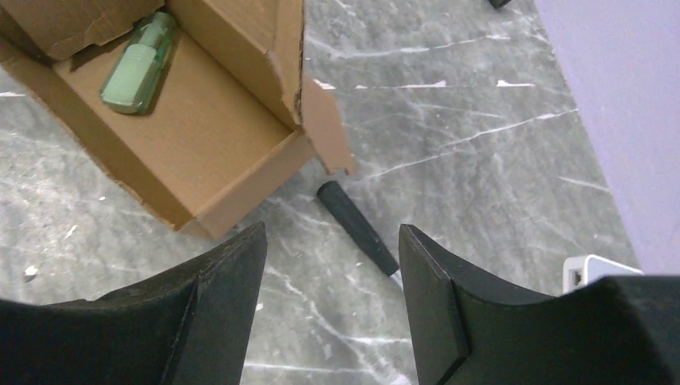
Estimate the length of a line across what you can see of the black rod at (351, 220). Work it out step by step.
True size ≈ 8.1 cm
Opposite edges: (323, 185), (393, 273)
Size in the image = sqrt((393 - 323)^2 + (273 - 185)^2) = 112 px
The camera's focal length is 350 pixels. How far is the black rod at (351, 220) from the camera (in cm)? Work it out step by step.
Depth = focal length * true size / size in the image = 350 * 8.1 / 112 = 25.3 cm
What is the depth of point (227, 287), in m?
0.10
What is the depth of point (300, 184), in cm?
26.1
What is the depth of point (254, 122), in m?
0.25
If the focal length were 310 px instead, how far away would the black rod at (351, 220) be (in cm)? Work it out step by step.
Depth = focal length * true size / size in the image = 310 * 8.1 / 112 = 22.4 cm
